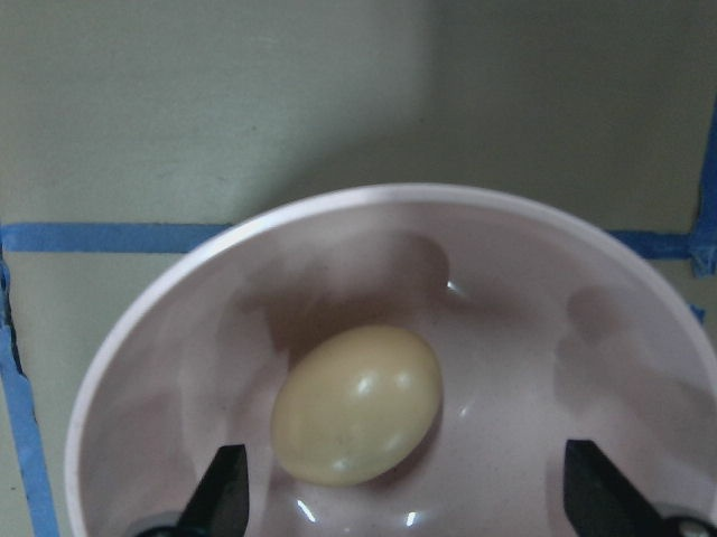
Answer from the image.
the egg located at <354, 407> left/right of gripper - left
